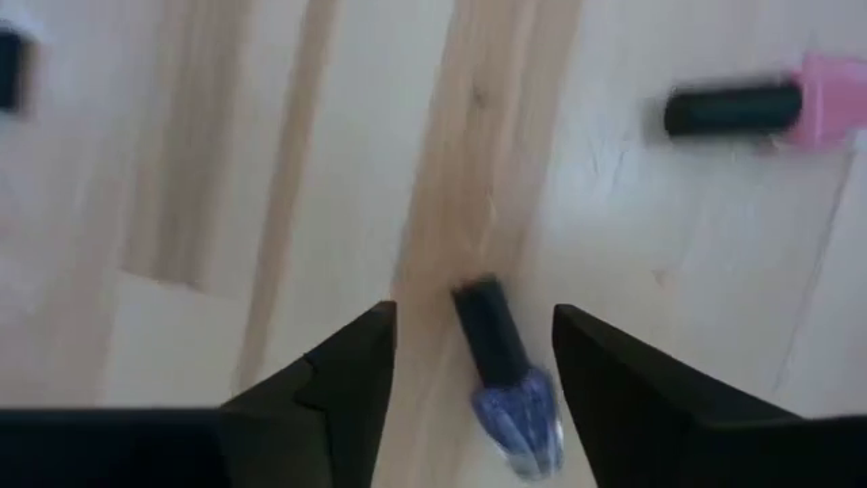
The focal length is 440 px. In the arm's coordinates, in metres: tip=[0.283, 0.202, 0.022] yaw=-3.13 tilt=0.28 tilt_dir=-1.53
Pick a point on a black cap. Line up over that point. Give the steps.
Black cap: at (480, 297)
Going straight down, the gripper lands at: (469, 303)
Offset right in the image ≈ 0.004 m
Offset up in the image ≈ 0.002 m
Image right, in the arm's axes = (cos(yaw), sin(yaw)) = (cos(-3.13), sin(-3.13)) = (-1.000, -0.012)
Image up, in the arm's axes = (-sin(yaw), cos(yaw)) = (0.012, -1.000)
Move = offset right * image right + offset up * image up = 0.004 * (-1.000, -0.012) + 0.002 * (0.012, -1.000) = (-0.004, -0.002) m
Target = tip + move = (0.283, 0.202) + (-0.004, -0.002) = (0.279, 0.200) m
Distance to move = sqrt((-0.004)^2 + (-0.002)^2) = 0.004 m
Lined up before moving (within 0.02 m)? 0.004 < 0.02, so yes
